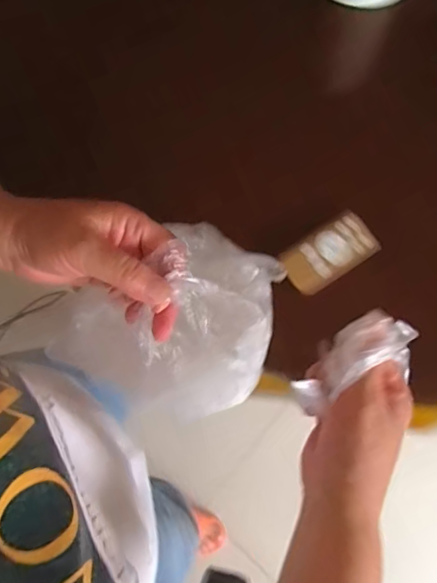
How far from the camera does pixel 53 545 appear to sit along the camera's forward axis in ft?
0.79

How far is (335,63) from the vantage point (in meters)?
0.89

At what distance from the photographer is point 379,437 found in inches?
12.28

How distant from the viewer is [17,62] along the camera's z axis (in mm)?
1018

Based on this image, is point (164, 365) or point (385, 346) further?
point (164, 365)

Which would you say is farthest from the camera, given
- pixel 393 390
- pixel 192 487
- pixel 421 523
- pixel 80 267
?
pixel 421 523

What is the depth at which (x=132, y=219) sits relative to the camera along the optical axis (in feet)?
1.04

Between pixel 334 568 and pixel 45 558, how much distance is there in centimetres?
16.1

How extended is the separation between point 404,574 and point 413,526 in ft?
0.36

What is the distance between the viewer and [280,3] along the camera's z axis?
80.4 cm

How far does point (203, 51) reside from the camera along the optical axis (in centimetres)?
88.6

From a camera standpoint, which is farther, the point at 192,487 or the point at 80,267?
the point at 192,487

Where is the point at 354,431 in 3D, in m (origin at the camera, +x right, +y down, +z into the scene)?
(0.083, 0.084, 0.311)

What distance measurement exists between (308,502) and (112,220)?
0.22 m

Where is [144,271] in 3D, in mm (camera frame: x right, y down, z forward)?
(-44, -13, 300)

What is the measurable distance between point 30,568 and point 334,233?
0.43 meters

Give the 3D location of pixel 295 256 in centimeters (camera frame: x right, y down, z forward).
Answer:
(9.0, -4.1, 56.2)

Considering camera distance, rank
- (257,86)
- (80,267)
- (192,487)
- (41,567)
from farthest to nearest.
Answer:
1. (192,487)
2. (257,86)
3. (80,267)
4. (41,567)

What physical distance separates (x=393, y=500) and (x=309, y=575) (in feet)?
3.93

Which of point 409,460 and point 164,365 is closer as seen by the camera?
point 164,365

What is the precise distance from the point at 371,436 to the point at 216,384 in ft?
0.44

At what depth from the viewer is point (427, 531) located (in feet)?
4.31

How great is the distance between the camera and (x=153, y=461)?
1.23 m
